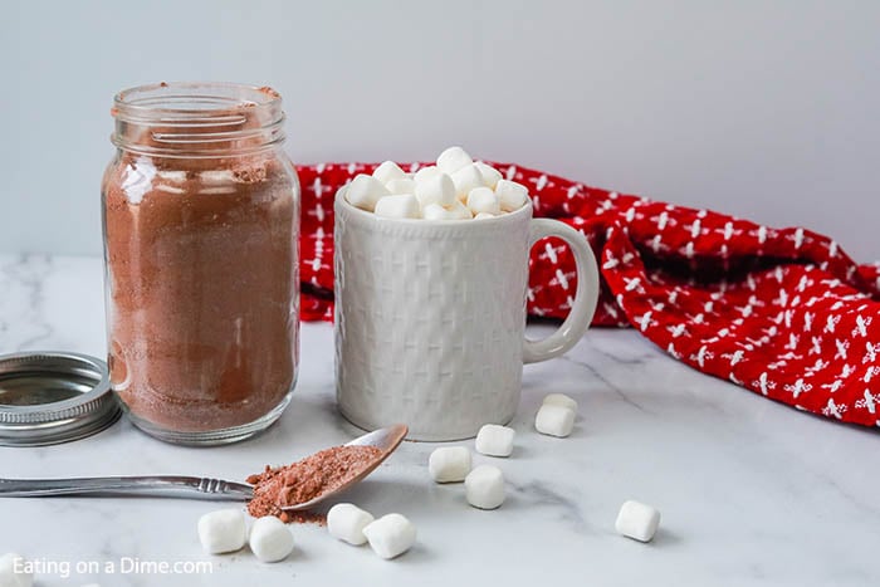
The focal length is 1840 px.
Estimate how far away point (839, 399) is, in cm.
90.0
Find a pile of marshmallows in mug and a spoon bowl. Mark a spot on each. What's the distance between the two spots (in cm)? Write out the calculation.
Pile of marshmallows in mug: at (438, 190), depth ≈ 84.1 cm
Spoon bowl: at (368, 439), depth ≈ 83.4 cm
Gap in the image plane ≈ 11.8 cm
Depth gap = 84.1 - 83.4 = 0.7 cm
Distance = sqrt(gap in the image plane^2 + depth gap^2) = sqrt(11.8^2 + 0.7^2) = 11.8 cm
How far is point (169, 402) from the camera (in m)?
0.833
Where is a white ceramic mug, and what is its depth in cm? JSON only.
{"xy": [443, 318], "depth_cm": 84.8}
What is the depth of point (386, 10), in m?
1.063
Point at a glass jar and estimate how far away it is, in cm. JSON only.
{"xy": [200, 262], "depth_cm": 80.9}
